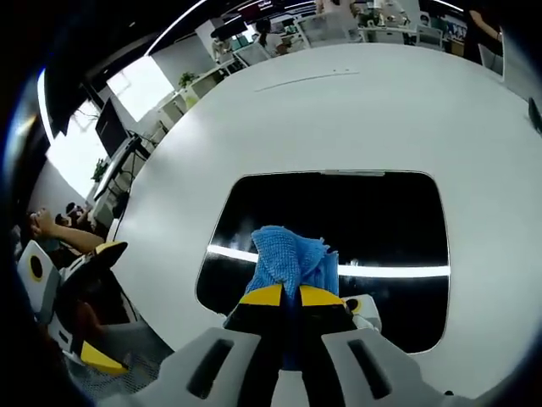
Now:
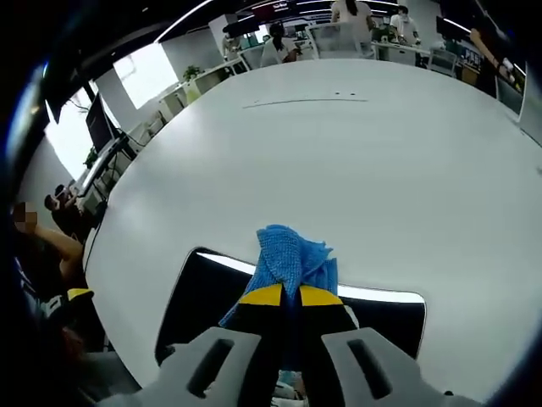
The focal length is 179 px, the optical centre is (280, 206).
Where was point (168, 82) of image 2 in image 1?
[164, 92]
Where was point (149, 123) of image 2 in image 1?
[151, 134]
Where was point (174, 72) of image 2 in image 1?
[169, 81]
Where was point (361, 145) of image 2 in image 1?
[358, 99]
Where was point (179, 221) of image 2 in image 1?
[216, 172]
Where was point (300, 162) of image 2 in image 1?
[314, 114]
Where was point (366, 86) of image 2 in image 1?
[356, 63]
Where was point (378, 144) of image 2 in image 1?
[372, 97]
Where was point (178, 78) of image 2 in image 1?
[173, 87]
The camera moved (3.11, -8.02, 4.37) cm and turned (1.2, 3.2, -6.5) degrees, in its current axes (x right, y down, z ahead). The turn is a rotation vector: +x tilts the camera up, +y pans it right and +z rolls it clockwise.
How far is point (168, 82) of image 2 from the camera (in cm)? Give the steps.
In image 1: (164, 92)
Lens distortion: too large to triangulate
Depth ≈ 308.3 cm
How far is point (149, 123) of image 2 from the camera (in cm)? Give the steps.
In image 1: (151, 134)
Lens distortion: too large to triangulate
Depth ≈ 321.2 cm
